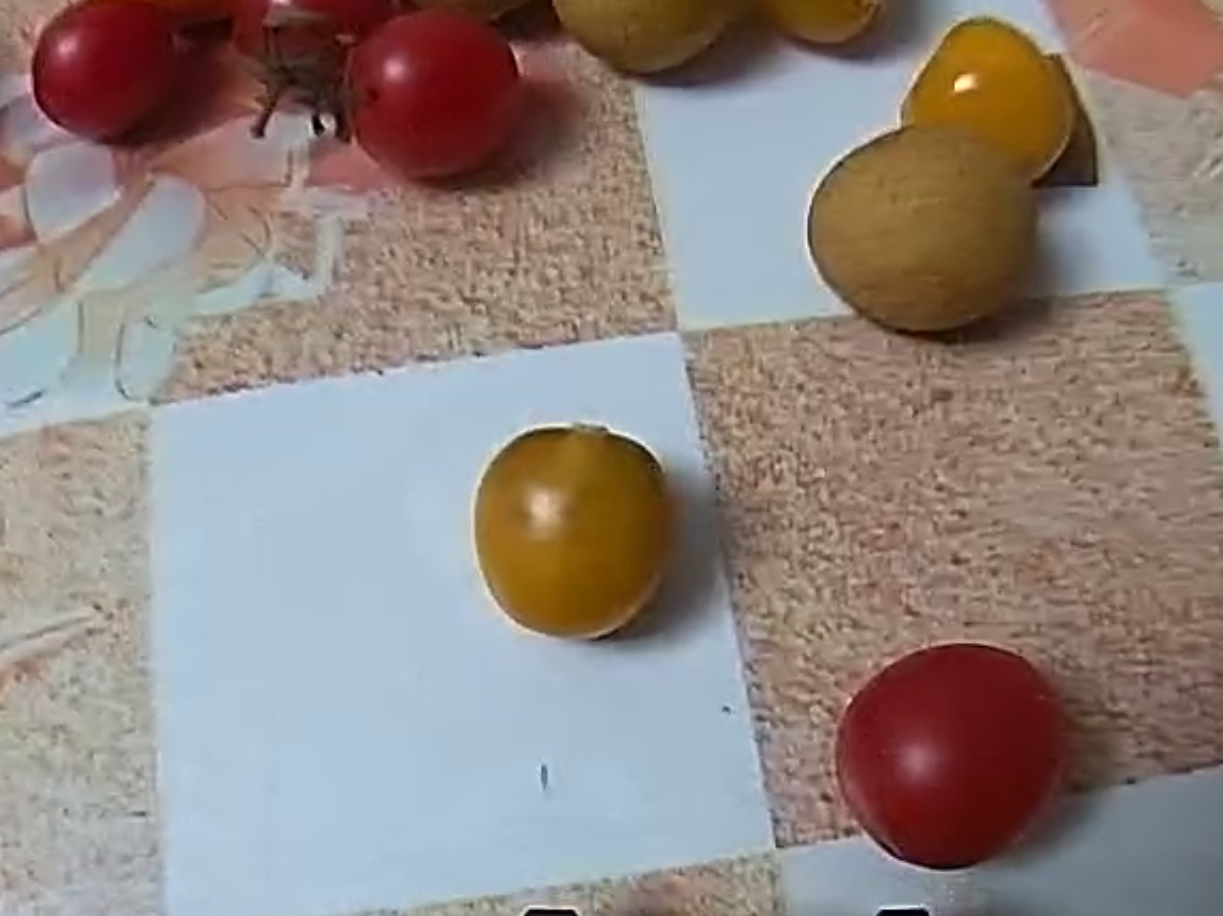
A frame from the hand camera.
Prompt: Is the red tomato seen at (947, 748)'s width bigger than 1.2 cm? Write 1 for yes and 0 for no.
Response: 1

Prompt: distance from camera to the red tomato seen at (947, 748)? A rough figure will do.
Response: 13 cm, roughly.

